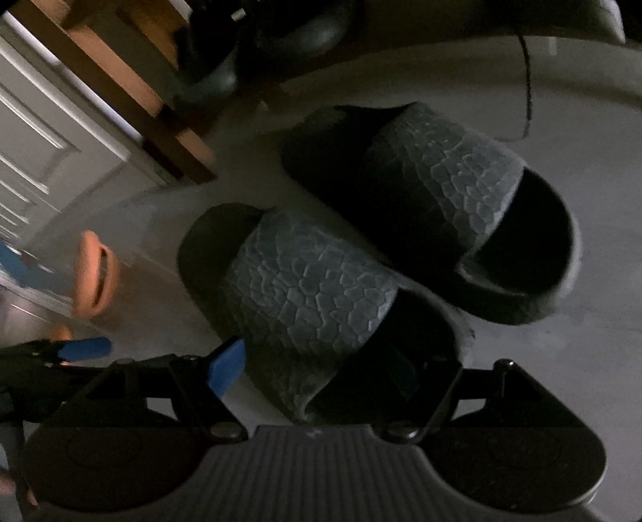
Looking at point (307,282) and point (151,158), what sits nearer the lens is point (307,282).
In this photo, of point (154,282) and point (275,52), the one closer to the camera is point (275,52).
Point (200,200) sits 344 millimetres from the camera.
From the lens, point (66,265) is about 570 millimetres away.
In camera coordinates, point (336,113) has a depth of 257 millimetres.
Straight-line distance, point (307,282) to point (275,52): 175 millimetres.
